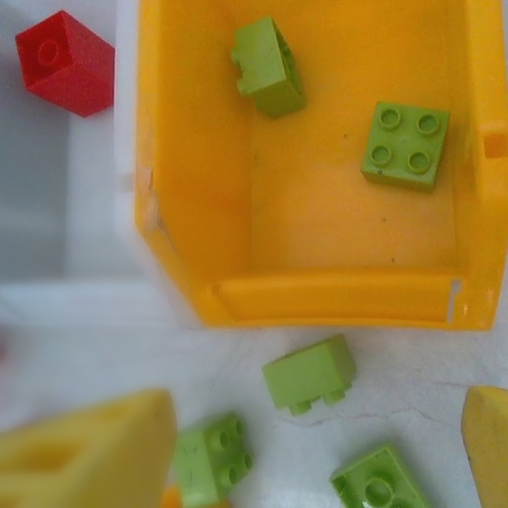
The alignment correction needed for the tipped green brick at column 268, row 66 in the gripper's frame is 2.1 cm left and 6.3 cm up.
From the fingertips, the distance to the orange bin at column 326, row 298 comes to 7.3 cm.
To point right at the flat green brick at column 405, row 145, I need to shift 3.8 cm right and 3.3 cm up.
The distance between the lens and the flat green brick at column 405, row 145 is 17.8 cm.
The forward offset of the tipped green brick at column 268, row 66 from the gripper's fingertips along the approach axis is 13.4 cm.
